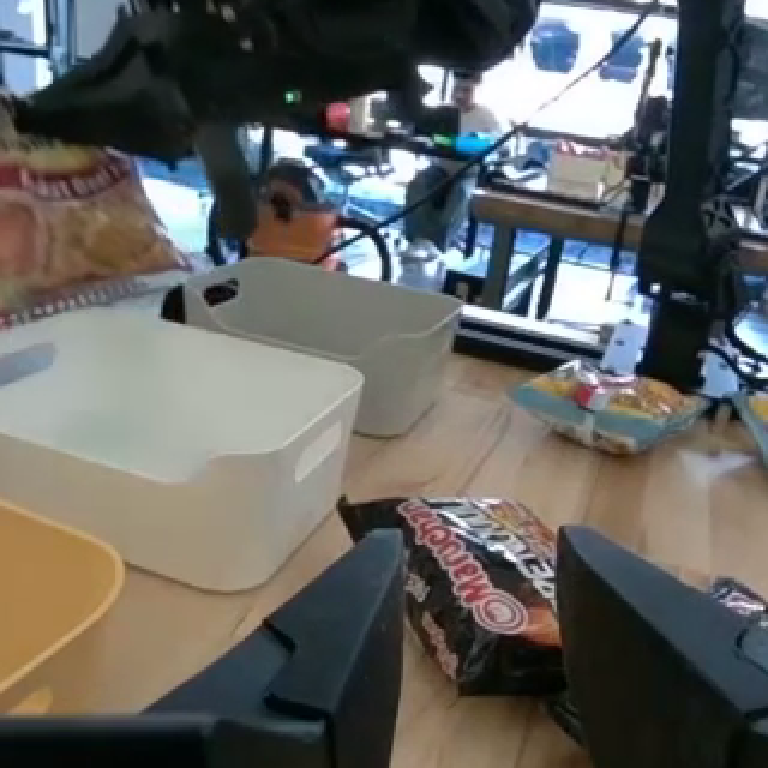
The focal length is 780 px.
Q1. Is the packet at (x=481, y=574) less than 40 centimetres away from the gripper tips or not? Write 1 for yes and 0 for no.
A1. 1

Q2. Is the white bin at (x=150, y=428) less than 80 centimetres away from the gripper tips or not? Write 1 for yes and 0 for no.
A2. 1

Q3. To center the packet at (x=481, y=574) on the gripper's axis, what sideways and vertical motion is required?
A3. right by 2.3 centimetres and down by 12.2 centimetres

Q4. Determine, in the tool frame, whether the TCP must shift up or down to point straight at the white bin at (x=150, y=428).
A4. down

